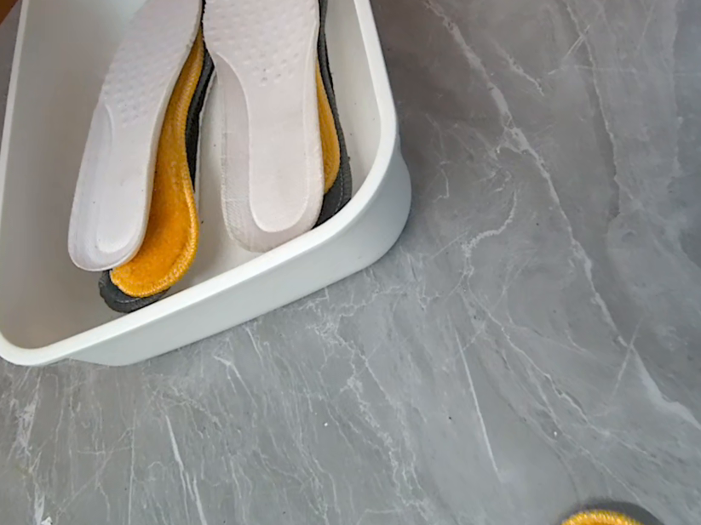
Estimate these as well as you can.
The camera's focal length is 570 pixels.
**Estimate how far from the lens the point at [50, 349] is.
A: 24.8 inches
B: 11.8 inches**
B

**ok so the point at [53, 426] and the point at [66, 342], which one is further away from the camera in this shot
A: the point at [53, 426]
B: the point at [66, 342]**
A

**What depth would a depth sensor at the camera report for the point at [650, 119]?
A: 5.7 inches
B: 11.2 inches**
B

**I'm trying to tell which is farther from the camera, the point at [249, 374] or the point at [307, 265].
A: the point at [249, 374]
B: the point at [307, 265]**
A

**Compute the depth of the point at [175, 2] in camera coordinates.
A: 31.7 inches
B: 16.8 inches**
B

